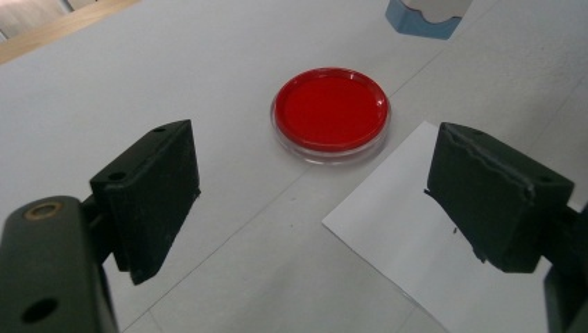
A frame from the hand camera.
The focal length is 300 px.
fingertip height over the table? I'd estimate 73 mm.
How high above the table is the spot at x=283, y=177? Its height is 0 mm.
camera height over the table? It's 159 mm up.
